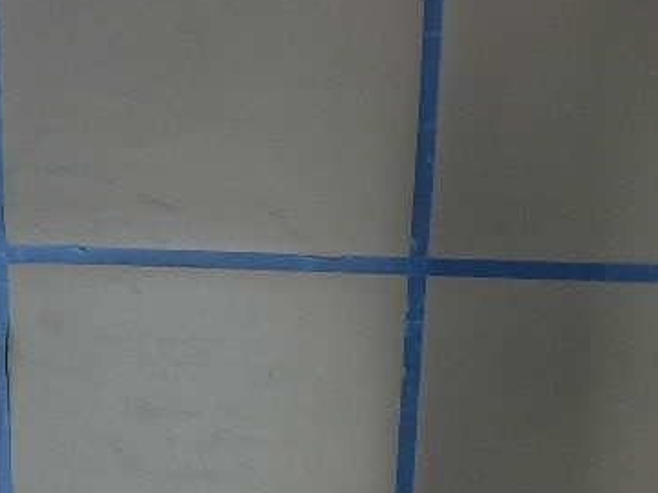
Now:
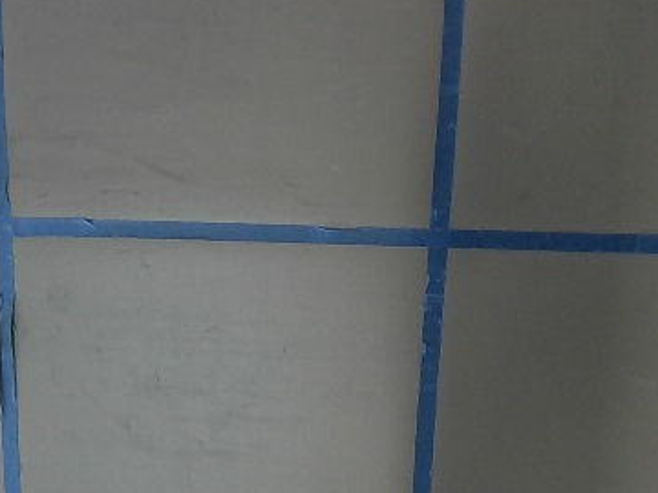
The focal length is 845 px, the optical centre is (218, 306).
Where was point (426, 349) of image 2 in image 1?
[407, 373]
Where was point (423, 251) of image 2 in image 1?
[403, 278]
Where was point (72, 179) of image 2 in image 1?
[65, 209]
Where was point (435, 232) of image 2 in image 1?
[415, 261]
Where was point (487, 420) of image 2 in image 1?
[465, 442]
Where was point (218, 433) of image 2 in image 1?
[206, 455]
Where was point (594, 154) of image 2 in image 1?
[565, 187]
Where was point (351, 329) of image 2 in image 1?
[335, 354]
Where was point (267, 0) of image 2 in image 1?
[254, 40]
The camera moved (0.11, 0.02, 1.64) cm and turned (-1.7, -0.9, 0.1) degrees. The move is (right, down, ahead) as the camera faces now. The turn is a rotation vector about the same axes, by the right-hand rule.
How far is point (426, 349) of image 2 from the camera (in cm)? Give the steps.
Same point in image 1: (407, 373)
Lens distortion: small
With the camera's turn undone = (407, 373) rotated by (1.7, 0.9, -0.1) degrees = (421, 348)
Shift in x = 421 - 426 = -5 px, too small to triangulate
Depth ~ 45.4 cm
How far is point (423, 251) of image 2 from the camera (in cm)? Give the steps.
Same point in image 1: (403, 278)
Lens distortion: small
With the camera's turn undone = (403, 278) rotated by (1.7, 0.9, -0.1) degrees = (417, 252)
Shift in x = 417 - 423 = -6 px, too small to triangulate
Depth ~ 44.4 cm
